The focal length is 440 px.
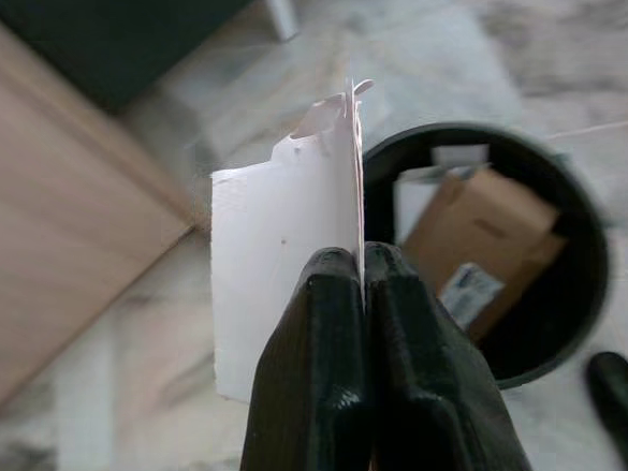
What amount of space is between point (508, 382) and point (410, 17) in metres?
0.787

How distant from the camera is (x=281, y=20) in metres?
0.869

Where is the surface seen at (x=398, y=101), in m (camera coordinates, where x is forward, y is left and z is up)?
(0.847, -0.168, 0.266)

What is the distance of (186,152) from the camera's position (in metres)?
0.884

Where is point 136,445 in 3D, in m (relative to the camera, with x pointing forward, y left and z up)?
(0.757, 0.312, -0.370)

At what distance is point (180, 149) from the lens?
34.99 inches

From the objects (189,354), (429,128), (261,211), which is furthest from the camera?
(189,354)

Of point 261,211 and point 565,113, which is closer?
point 261,211

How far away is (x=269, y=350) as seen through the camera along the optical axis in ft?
0.226

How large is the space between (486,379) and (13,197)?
0.509 metres

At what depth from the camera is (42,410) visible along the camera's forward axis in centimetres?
80.2

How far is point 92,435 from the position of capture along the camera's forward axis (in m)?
0.776

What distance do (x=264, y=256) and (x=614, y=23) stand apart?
101.3 cm

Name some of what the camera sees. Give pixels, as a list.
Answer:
- bin [586, 293]

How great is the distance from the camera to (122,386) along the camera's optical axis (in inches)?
31.00

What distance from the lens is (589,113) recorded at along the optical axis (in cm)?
78.7

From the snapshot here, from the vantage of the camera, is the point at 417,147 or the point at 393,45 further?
the point at 393,45

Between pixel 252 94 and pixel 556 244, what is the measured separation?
0.657 meters
